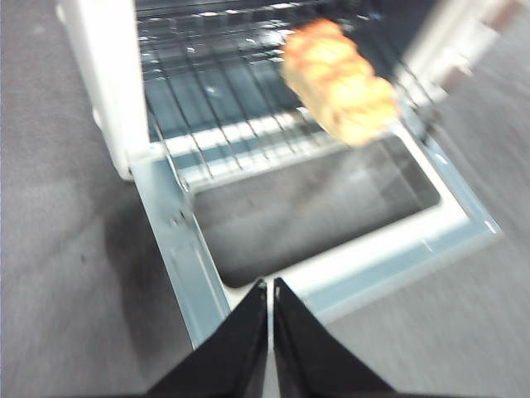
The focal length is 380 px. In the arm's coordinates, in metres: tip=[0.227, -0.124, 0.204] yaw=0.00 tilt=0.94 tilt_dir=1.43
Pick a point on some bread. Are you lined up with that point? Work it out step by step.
Bread: at (350, 101)
Spot straight below the gripper: (225, 364)
Offset right in the picture ≈ 0.072 m
Offset up in the picture ≈ 0.164 m
Picture right, in the arm's axes = (cos(yaw), sin(yaw)) = (cos(0.00), sin(0.00)) = (1.000, 0.000)
Picture up, in the arm's axes = (-sin(yaw), cos(yaw)) = (0.000, 1.000)
Move = offset right * picture right + offset up * picture up = 0.072 * (1.000, 0.000) + 0.164 * (0.000, 1.000) = (0.072, 0.164) m
Target = tip + move = (0.227, -0.124) + (0.072, 0.164) = (0.299, 0.040) m
Length of the move = sqrt(0.072^2 + 0.164^2) = 0.179 m
Lined up (within 0.02 m)? 0.179 >= 0.02, so no
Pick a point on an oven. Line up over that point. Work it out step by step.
Oven: at (251, 194)
Spot straight below the gripper: (225, 364)
Offset right in the picture ≈ 0.014 m
Offset up in the picture ≈ 0.149 m
Picture right, in the arm's axes = (cos(yaw), sin(yaw)) = (cos(0.00), sin(0.00)) = (1.000, 0.000)
Picture up, in the arm's axes = (-sin(yaw), cos(yaw)) = (0.000, 1.000)
Move = offset right * picture right + offset up * picture up = 0.014 * (1.000, 0.000) + 0.149 * (0.000, 1.000) = (0.014, 0.149) m
Target = tip + move = (0.227, -0.124) + (0.014, 0.149) = (0.241, 0.025) m
Length of the move = sqrt(0.014^2 + 0.149^2) = 0.150 m
Lined up before the move (within 0.02 m)? 0.150 >= 0.02, so no
